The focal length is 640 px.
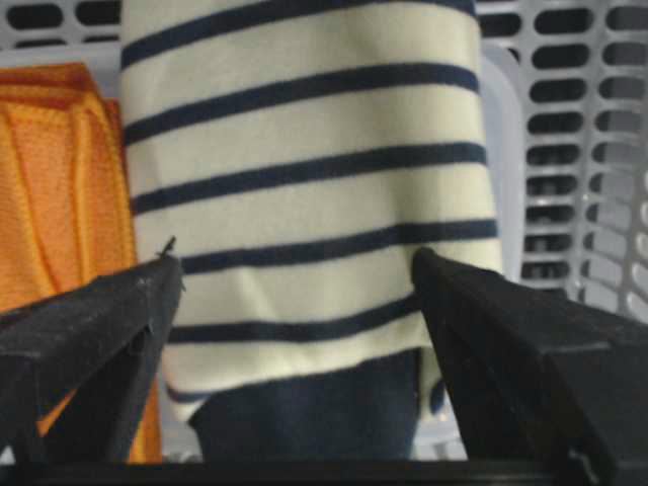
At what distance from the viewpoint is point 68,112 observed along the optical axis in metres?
0.194

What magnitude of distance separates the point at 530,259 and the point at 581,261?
25 mm

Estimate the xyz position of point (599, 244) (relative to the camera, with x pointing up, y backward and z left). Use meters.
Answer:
(-0.003, -0.318, -0.142)

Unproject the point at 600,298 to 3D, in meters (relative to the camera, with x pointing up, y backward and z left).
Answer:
(-0.030, -0.324, -0.145)

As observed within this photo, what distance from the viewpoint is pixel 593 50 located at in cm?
27.4

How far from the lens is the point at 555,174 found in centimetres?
30.4

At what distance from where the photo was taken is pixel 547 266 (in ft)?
1.083

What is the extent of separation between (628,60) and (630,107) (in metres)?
0.020

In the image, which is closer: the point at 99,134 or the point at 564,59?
the point at 99,134

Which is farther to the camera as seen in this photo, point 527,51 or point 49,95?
point 527,51

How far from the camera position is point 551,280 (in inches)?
12.83

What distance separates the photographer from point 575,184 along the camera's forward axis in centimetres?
30.6

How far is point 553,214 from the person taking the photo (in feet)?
1.042

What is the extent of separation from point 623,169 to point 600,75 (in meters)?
0.047

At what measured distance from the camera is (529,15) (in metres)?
0.278

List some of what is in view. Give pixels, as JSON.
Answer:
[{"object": "slipper", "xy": [305, 153]}]

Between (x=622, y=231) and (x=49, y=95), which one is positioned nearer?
(x=49, y=95)

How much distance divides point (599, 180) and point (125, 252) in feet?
0.735
